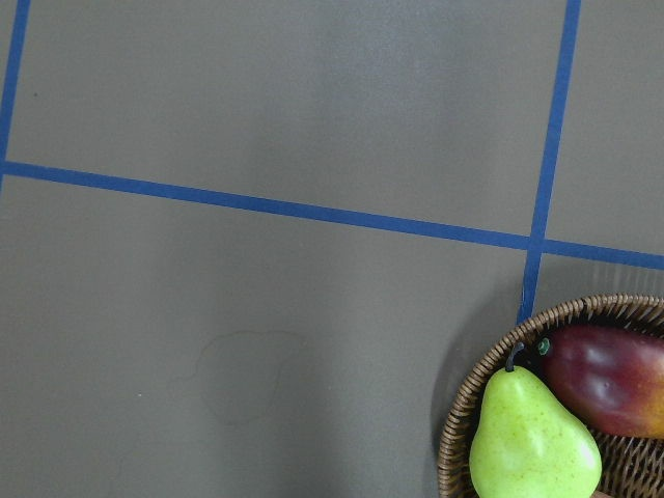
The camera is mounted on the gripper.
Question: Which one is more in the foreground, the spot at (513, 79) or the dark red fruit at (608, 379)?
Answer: It's the dark red fruit at (608, 379).

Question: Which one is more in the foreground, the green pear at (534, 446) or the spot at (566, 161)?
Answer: It's the green pear at (534, 446).

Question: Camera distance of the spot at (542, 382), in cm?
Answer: It's roughly 29.8 centimeters from the lens.

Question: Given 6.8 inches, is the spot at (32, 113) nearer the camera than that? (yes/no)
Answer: No

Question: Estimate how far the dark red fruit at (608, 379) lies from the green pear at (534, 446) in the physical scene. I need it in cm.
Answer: I get 6.0 centimeters.

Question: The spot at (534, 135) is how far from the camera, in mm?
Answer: Somewhere near 344 millimeters.

